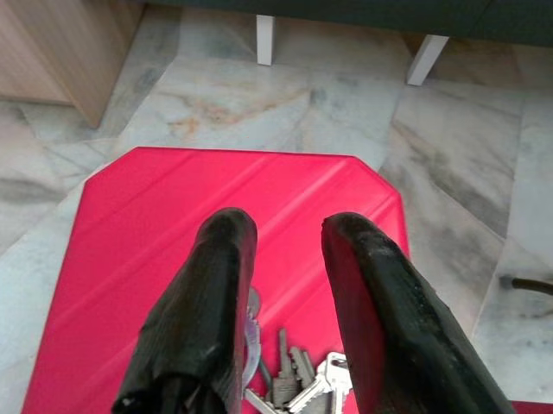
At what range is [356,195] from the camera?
0.982 ft

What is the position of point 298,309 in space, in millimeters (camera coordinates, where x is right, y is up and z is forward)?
(17, -79, 255)

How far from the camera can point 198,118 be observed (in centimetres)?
87.9

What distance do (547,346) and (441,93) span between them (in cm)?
64.1

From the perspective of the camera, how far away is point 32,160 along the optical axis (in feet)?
2.664

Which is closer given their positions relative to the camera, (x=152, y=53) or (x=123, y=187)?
(x=123, y=187)

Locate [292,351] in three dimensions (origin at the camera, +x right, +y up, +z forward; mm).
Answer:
(12, -103, 238)

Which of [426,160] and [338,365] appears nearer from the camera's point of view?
[338,365]

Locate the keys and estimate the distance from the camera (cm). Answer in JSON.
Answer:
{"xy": [298, 379], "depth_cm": 23.1}

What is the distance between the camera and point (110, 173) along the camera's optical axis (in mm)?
299

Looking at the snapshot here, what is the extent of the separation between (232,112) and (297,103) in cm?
17.0

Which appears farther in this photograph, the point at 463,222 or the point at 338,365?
the point at 463,222

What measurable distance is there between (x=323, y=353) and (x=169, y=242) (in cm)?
14.1

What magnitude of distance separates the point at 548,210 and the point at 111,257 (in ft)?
3.116

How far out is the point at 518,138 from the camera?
2.950 feet

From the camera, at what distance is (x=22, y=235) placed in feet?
2.419

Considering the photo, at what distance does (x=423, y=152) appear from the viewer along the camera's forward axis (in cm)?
86.6

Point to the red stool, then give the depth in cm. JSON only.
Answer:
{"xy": [182, 204], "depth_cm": 28.8}

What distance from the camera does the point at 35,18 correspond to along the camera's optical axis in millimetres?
620
